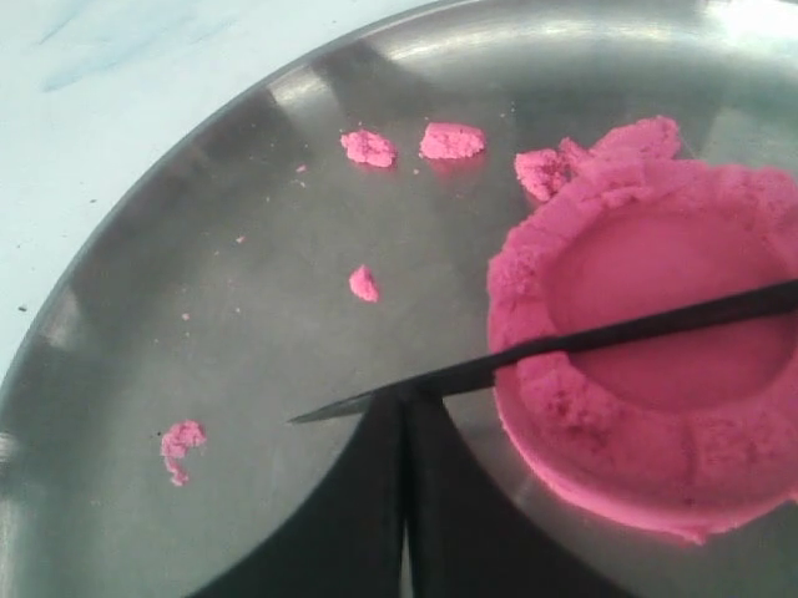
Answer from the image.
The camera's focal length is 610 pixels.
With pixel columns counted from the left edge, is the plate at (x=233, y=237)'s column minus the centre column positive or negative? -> Negative
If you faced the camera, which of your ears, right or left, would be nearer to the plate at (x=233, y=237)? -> Right
